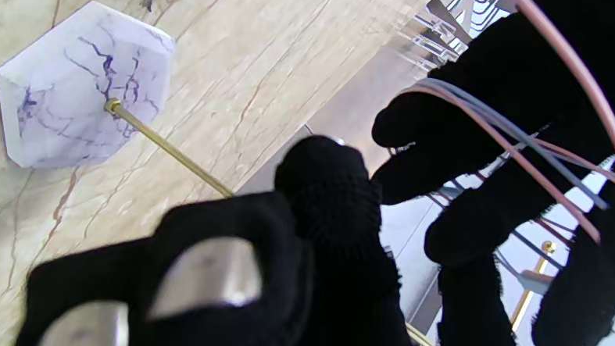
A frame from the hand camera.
distance camera to point <19, 136> - 212 mm
depth to point <416, 58> - 830 mm
point <432, 105> z distance from camera - 152 mm
est. distance point <432, 105> to point <230, 26> - 206 mm
nearer the camera, point <568, 182> or point <113, 8> - point <568, 182>
camera range to point <578, 129> - 142 mm
range point <113, 8> to point <578, 129> - 217 mm
viewer distance to point <230, 26> - 314 mm
